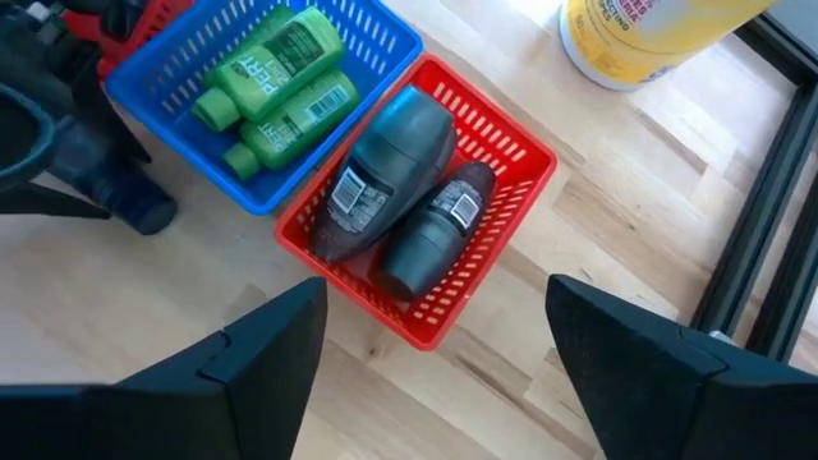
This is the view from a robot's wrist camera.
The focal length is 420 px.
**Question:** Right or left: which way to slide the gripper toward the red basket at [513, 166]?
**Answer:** right

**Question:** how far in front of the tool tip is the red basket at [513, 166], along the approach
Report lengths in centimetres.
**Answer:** 19.8

